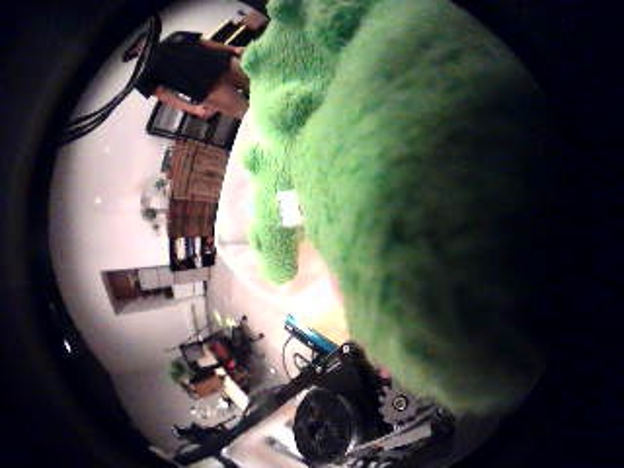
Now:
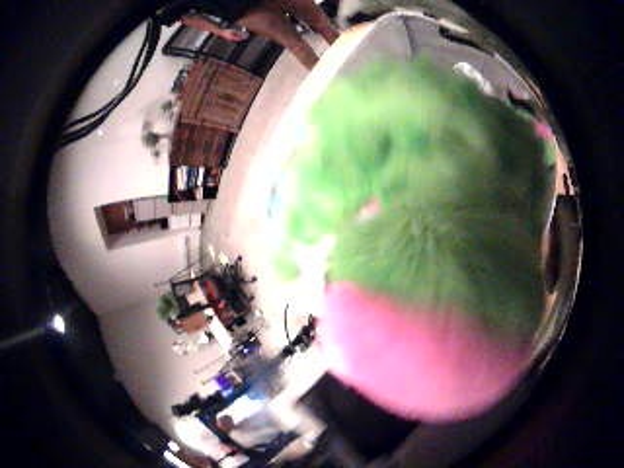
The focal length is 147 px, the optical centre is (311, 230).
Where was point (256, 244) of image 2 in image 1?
[258, 301]
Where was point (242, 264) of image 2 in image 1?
[248, 323]
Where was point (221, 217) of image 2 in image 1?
[222, 281]
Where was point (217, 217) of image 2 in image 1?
[218, 282]
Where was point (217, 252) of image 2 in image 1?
[223, 316]
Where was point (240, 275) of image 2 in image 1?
[248, 335]
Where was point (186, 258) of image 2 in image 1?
[193, 325]
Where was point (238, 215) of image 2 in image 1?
[236, 276]
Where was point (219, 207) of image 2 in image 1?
[219, 273]
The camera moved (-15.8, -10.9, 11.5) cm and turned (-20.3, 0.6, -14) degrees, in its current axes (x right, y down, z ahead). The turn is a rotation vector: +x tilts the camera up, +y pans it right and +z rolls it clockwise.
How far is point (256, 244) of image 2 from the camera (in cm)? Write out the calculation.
In image 1: (258, 301)
Lens distortion: too large to triangulate
Depth by eye ≈ 178.1 cm
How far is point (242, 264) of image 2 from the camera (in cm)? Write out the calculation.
In image 1: (248, 323)
Lens distortion: too large to triangulate
Depth by eye ≈ 208.9 cm
